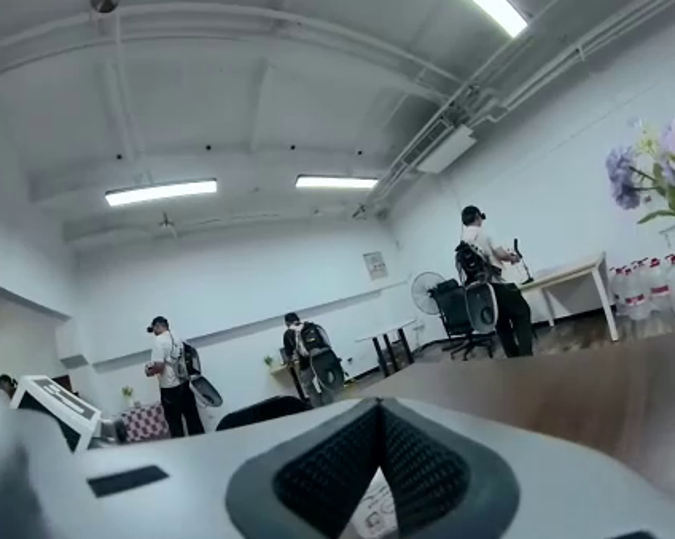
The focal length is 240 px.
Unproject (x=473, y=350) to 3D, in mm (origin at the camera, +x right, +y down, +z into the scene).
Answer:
(1832, 1126, 2845)

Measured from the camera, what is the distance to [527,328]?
1614 millimetres

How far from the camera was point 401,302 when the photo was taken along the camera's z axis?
4.551m

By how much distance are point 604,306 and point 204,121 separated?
4.193 meters

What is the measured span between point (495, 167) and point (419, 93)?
4.741ft

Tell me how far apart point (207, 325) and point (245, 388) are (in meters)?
1.034

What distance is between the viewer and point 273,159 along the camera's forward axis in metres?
3.050

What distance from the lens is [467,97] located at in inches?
88.33

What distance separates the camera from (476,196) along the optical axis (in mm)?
3075

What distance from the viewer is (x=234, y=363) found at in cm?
326.3

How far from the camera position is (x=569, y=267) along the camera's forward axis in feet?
5.469

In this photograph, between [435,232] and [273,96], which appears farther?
[435,232]

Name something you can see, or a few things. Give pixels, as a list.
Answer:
- container (373, 506)

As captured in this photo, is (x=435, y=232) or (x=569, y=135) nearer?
(x=569, y=135)

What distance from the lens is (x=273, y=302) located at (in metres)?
3.695

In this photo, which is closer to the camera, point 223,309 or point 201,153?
point 201,153

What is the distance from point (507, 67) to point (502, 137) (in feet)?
3.017

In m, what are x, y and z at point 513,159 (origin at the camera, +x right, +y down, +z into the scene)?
(2.231, -1.487, 2.468)
